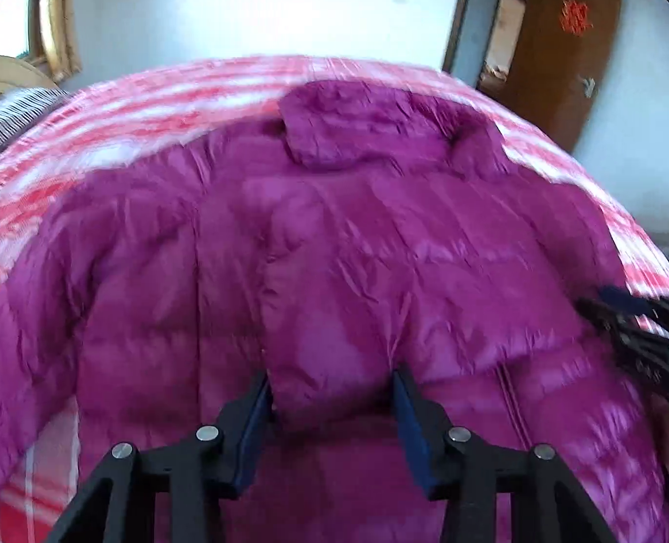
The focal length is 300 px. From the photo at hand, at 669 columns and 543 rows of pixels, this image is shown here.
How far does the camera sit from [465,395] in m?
0.12

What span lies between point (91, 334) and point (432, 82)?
3.220 ft

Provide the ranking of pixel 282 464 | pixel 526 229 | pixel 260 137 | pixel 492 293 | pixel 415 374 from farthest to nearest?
pixel 260 137
pixel 526 229
pixel 492 293
pixel 415 374
pixel 282 464

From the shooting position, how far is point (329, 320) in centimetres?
11.6

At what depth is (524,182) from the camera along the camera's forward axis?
27.0cm

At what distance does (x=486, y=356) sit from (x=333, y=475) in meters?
0.09

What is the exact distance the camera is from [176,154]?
0.23 metres

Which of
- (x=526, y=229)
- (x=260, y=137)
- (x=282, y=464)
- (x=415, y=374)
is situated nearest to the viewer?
(x=282, y=464)

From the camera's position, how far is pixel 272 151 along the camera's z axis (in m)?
0.24

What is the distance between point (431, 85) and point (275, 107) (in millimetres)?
567

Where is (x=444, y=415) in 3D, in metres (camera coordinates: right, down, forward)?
(0.034, 0.043, 0.080)

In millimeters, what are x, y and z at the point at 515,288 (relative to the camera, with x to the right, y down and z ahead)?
(109, 8, 158)

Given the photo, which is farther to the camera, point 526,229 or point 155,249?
point 526,229

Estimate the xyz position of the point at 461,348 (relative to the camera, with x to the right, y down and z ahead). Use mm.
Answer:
(59, 35, 128)

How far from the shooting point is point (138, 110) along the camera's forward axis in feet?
1.39

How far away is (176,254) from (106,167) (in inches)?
10.12

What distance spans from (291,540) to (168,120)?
511 millimetres

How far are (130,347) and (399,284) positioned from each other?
0.449 feet

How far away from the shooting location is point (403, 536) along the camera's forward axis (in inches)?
3.20

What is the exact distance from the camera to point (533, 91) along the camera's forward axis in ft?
5.47

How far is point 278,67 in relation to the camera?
2.224 ft

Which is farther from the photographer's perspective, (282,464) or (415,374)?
(415,374)

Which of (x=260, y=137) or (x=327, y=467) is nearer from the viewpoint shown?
(x=327, y=467)
